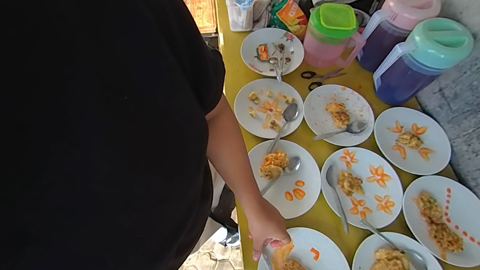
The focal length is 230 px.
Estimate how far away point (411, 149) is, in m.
0.65
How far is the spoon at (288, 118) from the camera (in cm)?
65.4
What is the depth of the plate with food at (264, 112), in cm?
68.4
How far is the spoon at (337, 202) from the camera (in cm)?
57.7
